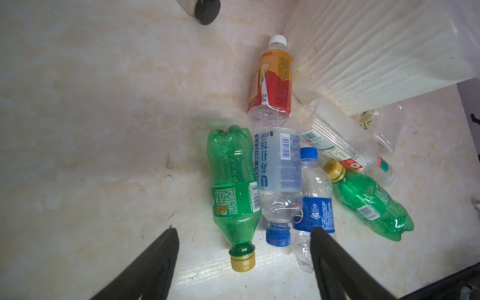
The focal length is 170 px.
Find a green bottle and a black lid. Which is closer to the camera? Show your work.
Green bottle: at (235, 199), depth ≈ 18.3 cm
Black lid: at (202, 10), depth ≈ 25.2 cm
Depths: 18.3 < 25.2
Closer to the camera: green bottle
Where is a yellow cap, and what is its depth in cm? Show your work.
Position in the image: (242, 263)
Opposite edges: (231, 264), (255, 260)
Apparent span = sqrt((255 - 231)^2 + (264 - 260)^2) = 24 px
Real span ≈ 2.8 cm
Depth = focal length * real span / apparent span = 170 * 2.8 / 24 = 19.8 cm
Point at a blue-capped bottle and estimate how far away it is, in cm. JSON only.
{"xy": [315, 215], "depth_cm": 21.7}
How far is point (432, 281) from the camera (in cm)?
32.7
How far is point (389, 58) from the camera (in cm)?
17.8
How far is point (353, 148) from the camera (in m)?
0.252
